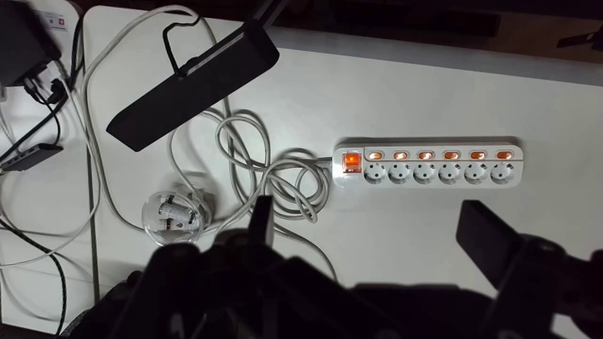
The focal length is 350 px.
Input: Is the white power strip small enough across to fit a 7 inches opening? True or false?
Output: True
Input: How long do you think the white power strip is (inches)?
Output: Around 12.4 inches
